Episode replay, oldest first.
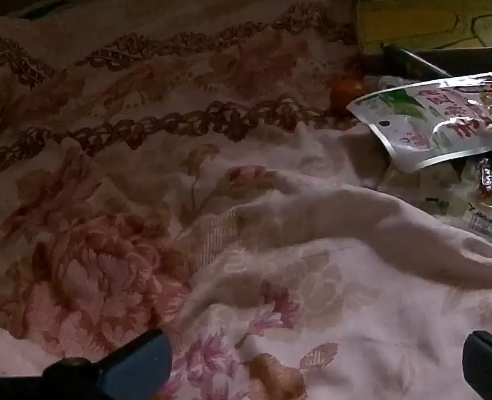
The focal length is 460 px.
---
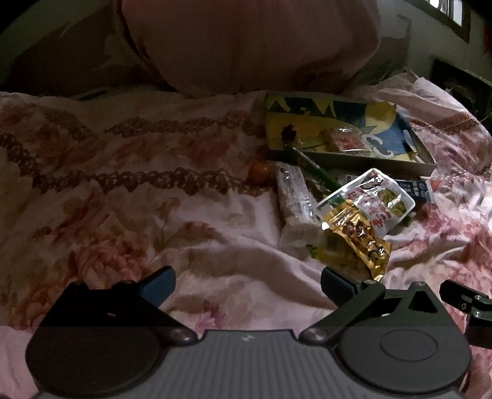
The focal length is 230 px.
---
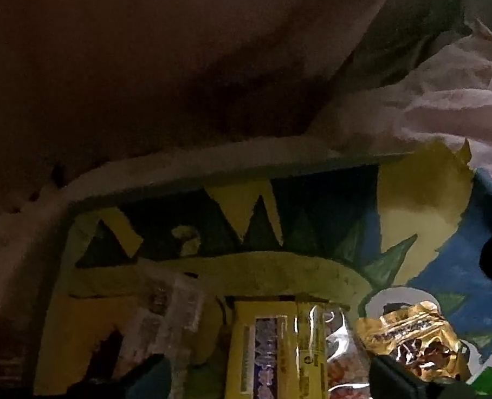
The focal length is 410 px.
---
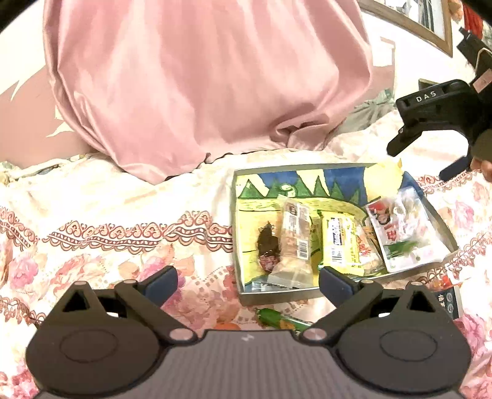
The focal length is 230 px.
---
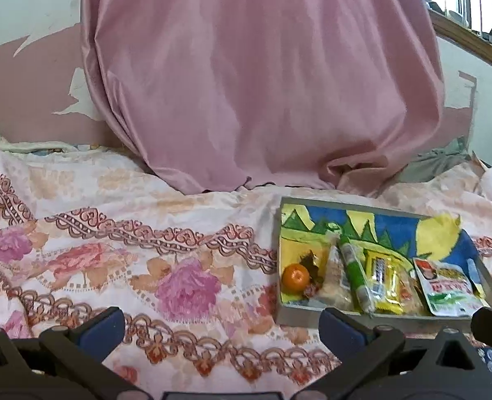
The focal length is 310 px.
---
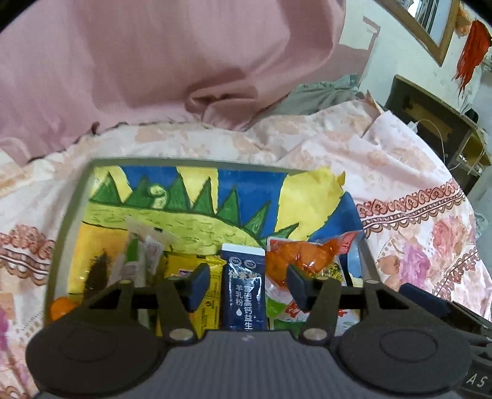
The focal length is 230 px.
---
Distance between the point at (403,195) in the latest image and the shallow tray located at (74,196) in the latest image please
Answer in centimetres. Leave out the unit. 50.7
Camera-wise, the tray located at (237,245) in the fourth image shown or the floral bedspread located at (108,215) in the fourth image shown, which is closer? tray
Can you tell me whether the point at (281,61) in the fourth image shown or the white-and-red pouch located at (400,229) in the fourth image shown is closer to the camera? white-and-red pouch located at (400,229) in the fourth image shown
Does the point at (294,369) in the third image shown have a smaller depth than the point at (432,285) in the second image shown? yep
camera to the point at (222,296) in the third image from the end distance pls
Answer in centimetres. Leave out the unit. 26.3
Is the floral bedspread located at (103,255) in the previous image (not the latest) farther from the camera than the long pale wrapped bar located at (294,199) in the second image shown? yep
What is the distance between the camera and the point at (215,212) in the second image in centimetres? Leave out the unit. 29.1
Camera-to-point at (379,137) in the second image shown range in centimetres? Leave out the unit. 44.6
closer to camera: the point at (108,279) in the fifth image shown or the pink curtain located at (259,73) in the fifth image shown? point at (108,279) in the fifth image shown
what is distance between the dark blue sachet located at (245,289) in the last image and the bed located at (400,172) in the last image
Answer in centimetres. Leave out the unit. 33.7
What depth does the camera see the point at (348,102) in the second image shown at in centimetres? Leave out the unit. 50.8
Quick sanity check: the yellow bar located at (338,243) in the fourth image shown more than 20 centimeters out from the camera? yep
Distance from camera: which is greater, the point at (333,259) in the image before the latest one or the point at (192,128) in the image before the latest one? point at (192,128) in the image before the latest one
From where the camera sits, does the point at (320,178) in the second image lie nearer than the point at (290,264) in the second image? nope
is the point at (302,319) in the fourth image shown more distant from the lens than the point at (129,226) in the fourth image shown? nope
